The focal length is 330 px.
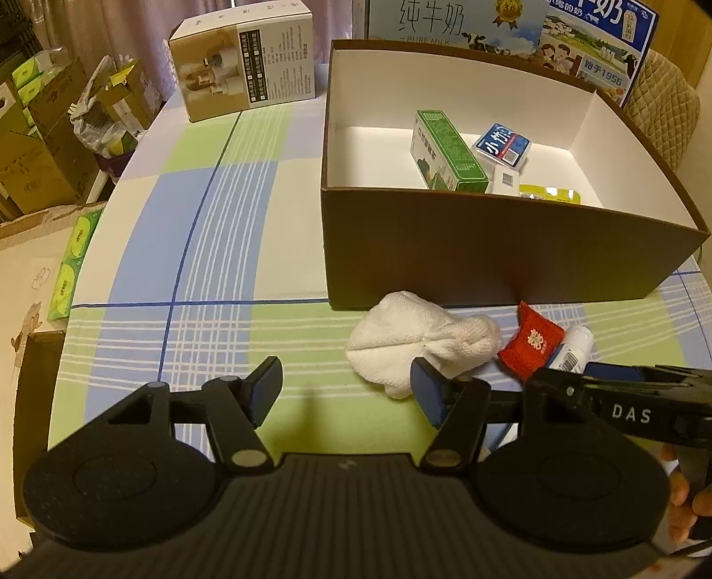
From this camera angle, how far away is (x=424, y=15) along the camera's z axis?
0.318 metres

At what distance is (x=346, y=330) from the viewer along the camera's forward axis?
24.2 centimetres

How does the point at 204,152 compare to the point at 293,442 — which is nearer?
the point at 293,442

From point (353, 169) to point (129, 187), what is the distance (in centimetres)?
26.9

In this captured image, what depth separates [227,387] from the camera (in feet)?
0.302

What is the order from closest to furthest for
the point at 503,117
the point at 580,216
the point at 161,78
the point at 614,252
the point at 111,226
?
the point at 580,216 < the point at 614,252 < the point at 111,226 < the point at 503,117 < the point at 161,78

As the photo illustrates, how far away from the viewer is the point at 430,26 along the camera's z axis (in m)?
0.333

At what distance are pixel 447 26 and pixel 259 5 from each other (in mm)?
265

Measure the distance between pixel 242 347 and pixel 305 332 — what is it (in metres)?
0.048

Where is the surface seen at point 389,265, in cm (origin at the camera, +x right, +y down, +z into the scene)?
(2.5, -1.1, 20.0)

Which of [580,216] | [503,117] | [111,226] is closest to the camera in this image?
[580,216]

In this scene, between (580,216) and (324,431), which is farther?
(324,431)

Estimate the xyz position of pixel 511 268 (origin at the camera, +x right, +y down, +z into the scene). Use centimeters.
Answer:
(10.9, -1.0, 20.3)

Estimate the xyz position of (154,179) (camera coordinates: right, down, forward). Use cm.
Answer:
(-22.7, -12.2, 33.0)

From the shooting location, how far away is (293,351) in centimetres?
23.3

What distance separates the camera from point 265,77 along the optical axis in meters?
0.366

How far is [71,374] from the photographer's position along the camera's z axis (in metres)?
0.209

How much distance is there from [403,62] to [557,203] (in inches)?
9.72

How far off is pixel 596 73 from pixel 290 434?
66.6 cm

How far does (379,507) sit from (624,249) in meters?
0.247

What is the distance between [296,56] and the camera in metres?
0.350

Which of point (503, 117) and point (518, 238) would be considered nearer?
point (518, 238)

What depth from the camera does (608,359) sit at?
22.3 centimetres
